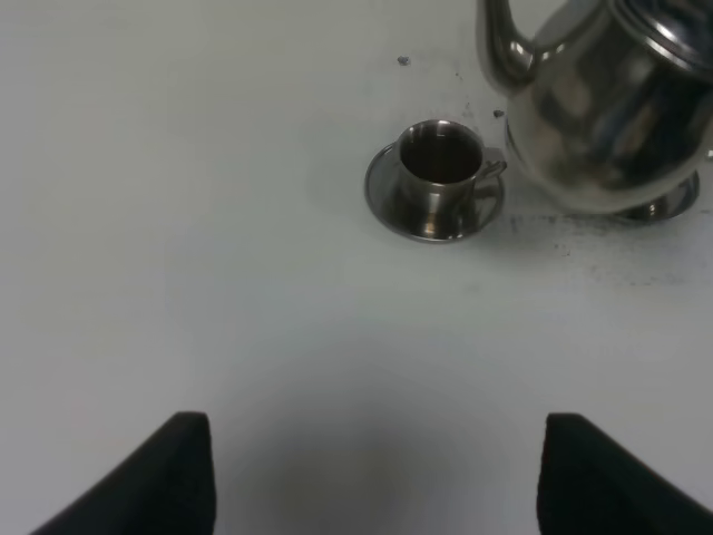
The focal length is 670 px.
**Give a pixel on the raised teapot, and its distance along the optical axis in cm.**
614,110, 27.7 cm

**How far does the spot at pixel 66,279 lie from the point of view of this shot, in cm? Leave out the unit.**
40.3

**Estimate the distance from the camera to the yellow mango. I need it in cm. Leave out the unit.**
Not in frame

